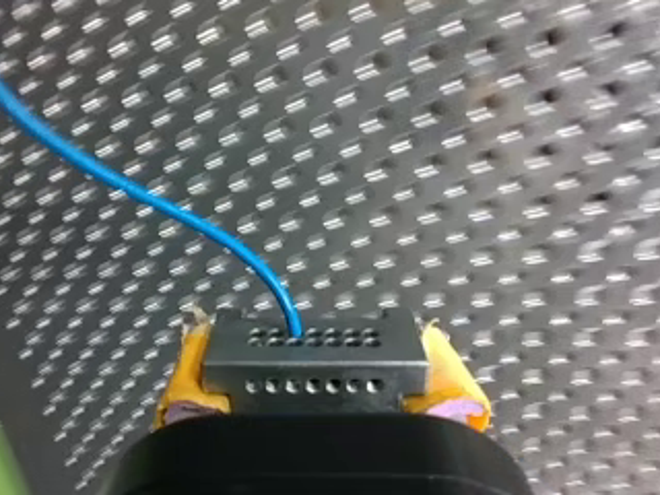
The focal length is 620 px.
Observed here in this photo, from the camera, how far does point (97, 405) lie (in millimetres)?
352

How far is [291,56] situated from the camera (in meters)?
0.239

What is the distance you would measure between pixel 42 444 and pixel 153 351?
12.2cm

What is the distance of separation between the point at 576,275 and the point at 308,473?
0.673 ft

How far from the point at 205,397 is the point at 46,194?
0.222 metres

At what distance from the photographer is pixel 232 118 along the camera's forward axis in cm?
25.6

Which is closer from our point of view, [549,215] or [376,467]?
[376,467]

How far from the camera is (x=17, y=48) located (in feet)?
0.862

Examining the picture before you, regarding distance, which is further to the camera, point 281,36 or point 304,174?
point 304,174

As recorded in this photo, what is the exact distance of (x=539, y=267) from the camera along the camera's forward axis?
0.839 ft

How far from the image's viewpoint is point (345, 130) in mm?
248

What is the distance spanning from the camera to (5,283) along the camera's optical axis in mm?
325

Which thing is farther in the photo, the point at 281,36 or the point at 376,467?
the point at 281,36

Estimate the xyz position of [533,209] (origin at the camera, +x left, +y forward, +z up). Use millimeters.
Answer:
(-79, 247, 15)

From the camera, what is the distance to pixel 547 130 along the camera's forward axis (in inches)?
9.11

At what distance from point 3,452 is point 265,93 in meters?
0.306

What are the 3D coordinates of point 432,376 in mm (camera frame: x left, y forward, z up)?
(-19, 118, -24)
